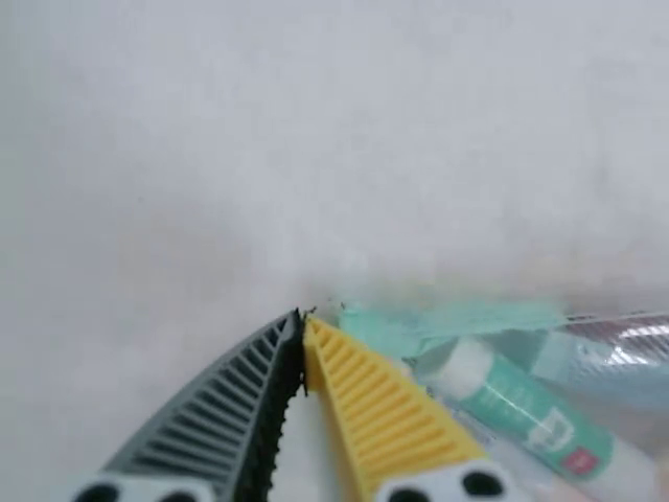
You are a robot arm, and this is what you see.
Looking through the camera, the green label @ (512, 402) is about 130 mm away.
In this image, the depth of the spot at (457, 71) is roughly 136 mm.
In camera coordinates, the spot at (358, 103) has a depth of 138 mm.
